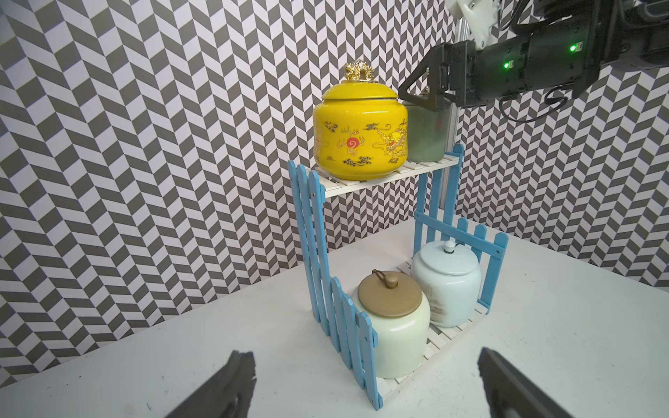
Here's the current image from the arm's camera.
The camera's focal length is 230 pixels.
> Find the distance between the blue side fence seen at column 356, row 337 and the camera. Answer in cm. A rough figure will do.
It's about 30 centimeters away.
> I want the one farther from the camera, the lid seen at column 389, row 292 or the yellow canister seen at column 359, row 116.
I'd go with the lid.
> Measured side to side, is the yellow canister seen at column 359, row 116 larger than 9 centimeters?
yes
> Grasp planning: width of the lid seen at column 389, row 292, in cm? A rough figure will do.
Probably around 7 centimeters.
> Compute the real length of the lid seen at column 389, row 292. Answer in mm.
96 millimeters.
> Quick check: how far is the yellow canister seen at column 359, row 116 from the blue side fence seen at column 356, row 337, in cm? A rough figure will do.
I get 26 centimeters.
